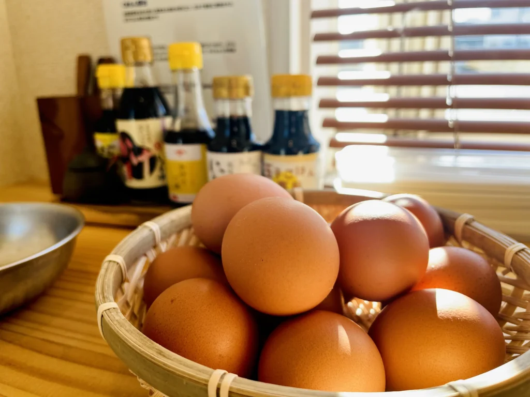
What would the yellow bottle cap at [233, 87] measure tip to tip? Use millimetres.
32
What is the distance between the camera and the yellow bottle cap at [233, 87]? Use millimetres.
411
